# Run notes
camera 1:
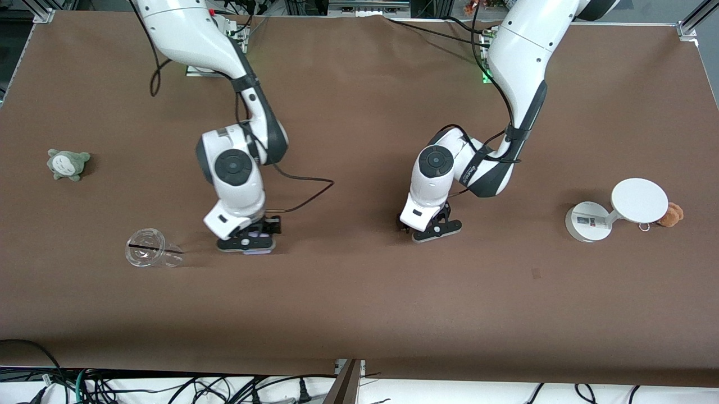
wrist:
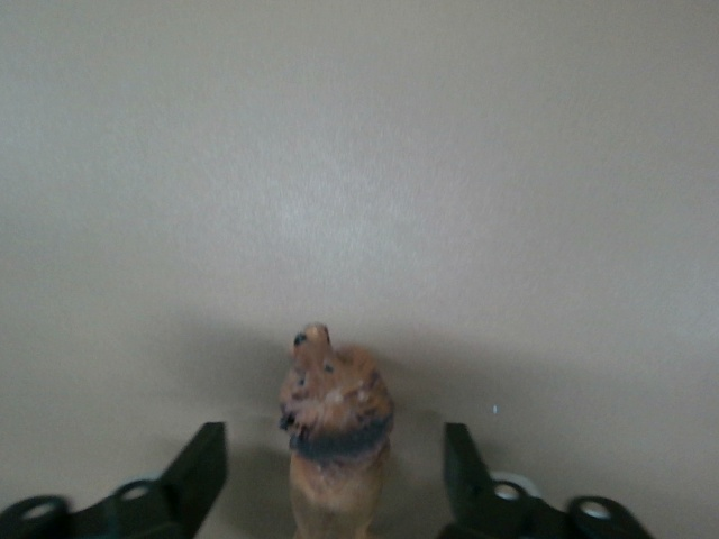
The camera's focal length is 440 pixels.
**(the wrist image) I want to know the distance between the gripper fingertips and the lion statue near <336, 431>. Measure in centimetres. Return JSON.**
{"estimate_cm": 5.0}

